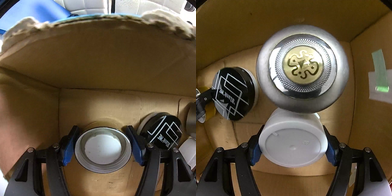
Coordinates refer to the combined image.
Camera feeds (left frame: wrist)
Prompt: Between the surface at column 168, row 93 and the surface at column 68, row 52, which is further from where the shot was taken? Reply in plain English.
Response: The surface at column 168, row 93.

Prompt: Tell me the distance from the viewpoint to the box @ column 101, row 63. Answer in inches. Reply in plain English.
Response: Around 2.4 inches.

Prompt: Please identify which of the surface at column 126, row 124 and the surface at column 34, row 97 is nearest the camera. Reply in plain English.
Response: The surface at column 34, row 97, it seems.

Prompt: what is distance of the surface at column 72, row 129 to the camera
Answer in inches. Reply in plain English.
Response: About 3.9 inches from the camera.

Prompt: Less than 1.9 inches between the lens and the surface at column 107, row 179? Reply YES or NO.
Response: NO.

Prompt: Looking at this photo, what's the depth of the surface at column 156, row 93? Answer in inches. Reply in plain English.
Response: The depth is 4.5 inches.

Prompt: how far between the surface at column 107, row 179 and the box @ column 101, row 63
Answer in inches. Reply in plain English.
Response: Roughly 6.5 inches in a straight line.

